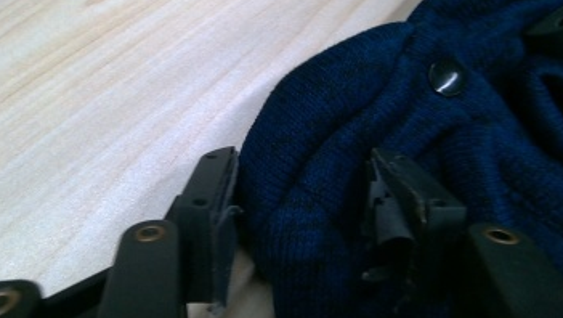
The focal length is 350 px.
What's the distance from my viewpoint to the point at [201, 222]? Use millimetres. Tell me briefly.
Looks like 68 mm.
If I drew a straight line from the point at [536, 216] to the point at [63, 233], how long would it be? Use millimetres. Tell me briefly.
Roughly 131 mm.
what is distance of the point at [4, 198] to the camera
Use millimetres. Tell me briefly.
Roughly 104 mm from the viewpoint.
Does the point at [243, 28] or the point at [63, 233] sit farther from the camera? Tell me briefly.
The point at [243, 28] is further.
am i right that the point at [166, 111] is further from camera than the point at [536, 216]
Yes.
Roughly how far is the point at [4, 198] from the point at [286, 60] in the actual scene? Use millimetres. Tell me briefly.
Around 104 mm, point to point.
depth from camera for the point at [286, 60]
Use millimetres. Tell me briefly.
Approximately 132 mm.
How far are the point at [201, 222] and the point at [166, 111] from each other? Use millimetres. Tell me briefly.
roughly 64 mm
